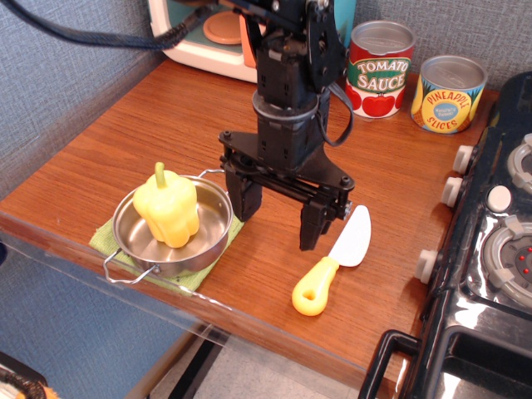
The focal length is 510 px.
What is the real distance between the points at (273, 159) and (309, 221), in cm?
4.9
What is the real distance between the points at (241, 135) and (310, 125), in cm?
5.8
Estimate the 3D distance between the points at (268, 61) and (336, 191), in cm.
9.7
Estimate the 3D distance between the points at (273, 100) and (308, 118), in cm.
2.4
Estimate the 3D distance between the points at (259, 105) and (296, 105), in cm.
2.3
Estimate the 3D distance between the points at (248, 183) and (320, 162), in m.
0.060
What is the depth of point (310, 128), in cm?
32.0
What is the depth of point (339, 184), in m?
0.317
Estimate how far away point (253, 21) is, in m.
0.280
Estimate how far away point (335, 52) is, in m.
0.287
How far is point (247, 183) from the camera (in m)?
0.365
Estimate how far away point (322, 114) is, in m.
0.329
